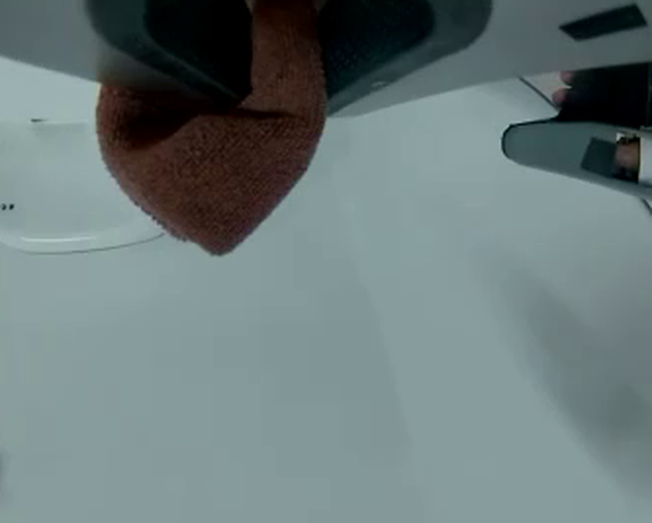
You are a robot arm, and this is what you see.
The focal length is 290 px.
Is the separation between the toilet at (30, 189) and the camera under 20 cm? Nope
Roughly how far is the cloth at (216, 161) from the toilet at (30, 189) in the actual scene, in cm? 47.6 cm
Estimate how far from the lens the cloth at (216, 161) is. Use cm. 7.2 cm
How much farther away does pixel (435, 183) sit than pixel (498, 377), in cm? 9.4 cm
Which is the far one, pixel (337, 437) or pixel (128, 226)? Pixel (337, 437)
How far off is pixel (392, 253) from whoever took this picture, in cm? 81.4 cm
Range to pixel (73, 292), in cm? 52.5 cm
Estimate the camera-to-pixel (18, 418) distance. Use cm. 37.3 cm
